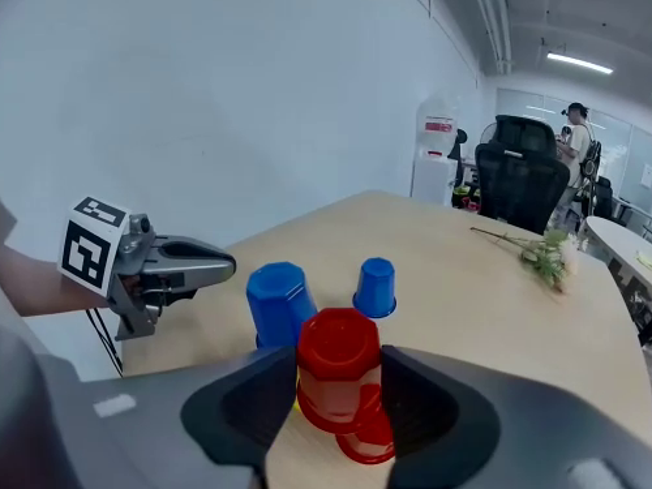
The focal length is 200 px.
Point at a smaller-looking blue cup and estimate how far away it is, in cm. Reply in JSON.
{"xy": [376, 287], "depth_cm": 27.6}
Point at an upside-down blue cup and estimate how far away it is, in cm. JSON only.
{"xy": [279, 300], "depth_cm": 13.4}
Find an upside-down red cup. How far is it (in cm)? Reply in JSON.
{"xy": [338, 373], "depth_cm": 9.1}
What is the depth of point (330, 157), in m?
0.830
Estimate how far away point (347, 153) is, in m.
0.895
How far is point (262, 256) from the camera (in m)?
0.461
